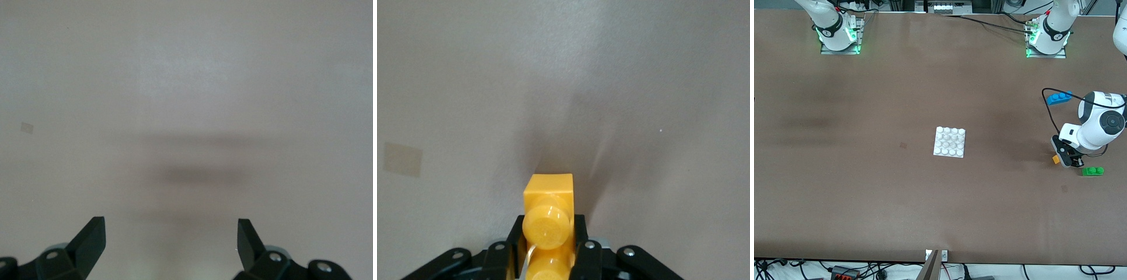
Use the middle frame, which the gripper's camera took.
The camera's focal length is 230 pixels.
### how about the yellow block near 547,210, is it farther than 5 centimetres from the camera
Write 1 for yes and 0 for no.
1

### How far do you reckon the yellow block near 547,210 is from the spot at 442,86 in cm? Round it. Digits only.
12

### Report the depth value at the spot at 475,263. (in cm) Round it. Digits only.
11

